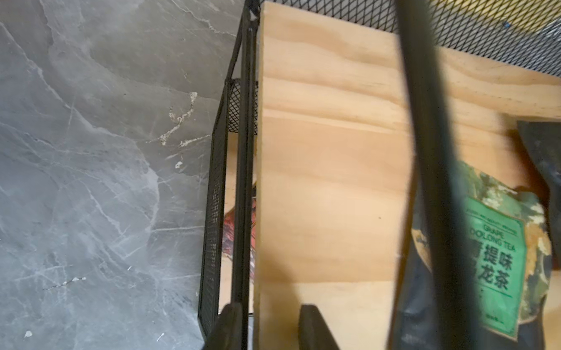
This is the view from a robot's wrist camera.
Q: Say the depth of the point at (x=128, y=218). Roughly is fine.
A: Somewhere near 23 cm.
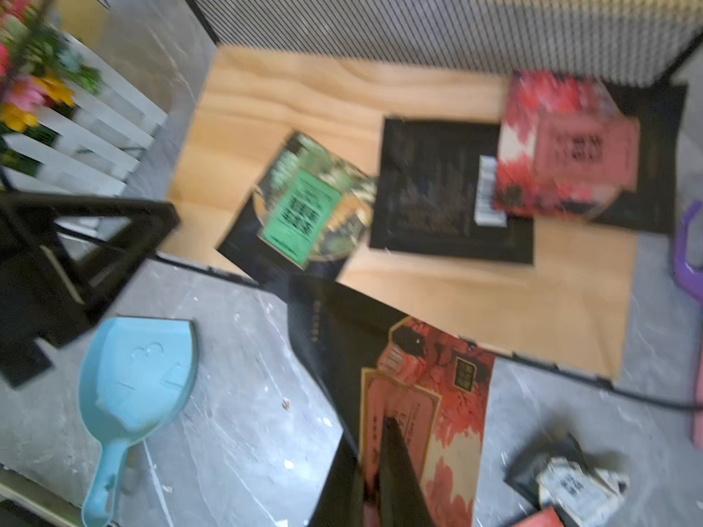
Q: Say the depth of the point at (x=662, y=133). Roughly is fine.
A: Somewhere near 15 cm.
